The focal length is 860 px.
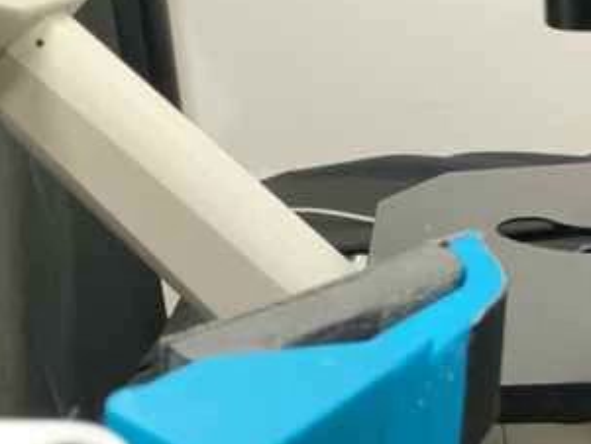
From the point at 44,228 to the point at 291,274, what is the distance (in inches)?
30.24

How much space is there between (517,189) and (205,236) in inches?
5.33

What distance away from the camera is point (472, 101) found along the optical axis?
1.021m

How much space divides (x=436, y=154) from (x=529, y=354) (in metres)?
0.834

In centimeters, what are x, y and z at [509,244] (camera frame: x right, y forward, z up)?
(7.8, 30.8, -0.8)

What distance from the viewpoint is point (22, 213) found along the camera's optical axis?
99.3 centimetres

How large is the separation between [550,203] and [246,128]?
0.780 meters

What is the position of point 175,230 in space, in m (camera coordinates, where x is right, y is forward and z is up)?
(-0.044, 0.326, -0.003)

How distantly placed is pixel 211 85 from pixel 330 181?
7.66 inches

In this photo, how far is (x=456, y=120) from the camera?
1.034 meters

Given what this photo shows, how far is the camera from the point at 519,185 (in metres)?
0.367

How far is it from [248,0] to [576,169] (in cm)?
73.1

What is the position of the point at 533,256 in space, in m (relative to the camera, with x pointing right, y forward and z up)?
(0.083, 0.297, -0.012)

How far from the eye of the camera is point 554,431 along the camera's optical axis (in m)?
0.298

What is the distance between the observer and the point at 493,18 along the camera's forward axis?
3.227 ft

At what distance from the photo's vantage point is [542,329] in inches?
9.79

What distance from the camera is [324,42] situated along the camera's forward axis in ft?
3.402

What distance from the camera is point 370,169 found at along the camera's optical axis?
109.4 cm
